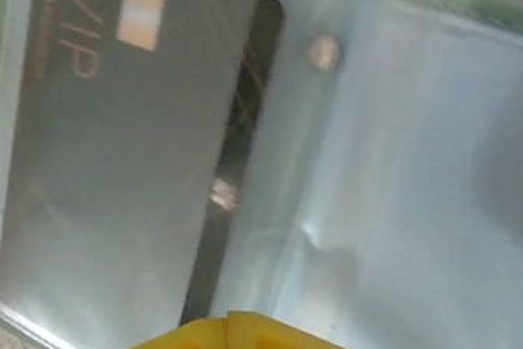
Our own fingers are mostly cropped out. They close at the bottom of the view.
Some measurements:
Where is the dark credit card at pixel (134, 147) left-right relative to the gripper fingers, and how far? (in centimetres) 1.9 centimetres left
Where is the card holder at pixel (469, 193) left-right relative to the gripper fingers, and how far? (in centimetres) 3.9 centimetres right
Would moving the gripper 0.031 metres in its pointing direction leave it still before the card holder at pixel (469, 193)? nope
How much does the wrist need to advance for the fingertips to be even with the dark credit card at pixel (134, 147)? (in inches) approx. 1.7 inches
